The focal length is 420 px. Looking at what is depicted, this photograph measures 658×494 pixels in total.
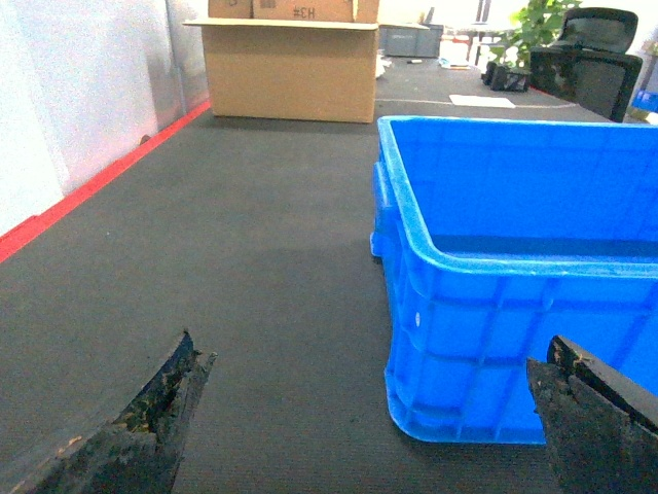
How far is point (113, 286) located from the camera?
504mm

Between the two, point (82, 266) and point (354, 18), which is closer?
point (82, 266)

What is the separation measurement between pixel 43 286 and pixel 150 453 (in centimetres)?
53.5

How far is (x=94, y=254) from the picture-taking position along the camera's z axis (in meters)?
0.57

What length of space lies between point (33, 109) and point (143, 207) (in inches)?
9.14

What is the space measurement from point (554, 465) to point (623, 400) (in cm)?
2.7

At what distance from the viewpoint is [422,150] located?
20.79 inches

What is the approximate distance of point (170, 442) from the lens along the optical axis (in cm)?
8.2

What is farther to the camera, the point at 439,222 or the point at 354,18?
the point at 354,18

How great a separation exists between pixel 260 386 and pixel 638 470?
0.34 m

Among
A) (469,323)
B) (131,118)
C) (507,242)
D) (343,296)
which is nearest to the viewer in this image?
(469,323)

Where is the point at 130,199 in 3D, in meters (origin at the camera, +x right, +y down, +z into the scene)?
(-0.365, -0.101, 0.723)

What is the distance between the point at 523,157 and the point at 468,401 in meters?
0.35

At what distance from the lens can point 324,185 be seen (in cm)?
79.8

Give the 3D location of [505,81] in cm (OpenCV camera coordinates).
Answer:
(71.5, -75.4, 177.8)

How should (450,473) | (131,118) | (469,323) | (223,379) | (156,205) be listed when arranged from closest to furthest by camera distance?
(469,323) < (450,473) < (223,379) < (156,205) < (131,118)

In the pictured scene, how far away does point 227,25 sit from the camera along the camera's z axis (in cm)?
105.1

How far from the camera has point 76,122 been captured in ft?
2.56

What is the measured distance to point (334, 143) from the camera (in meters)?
1.03

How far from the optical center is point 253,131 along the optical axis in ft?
3.64

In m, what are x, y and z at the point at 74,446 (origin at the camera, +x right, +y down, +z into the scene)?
(-0.040, 0.029, 0.063)

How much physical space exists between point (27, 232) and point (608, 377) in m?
0.76
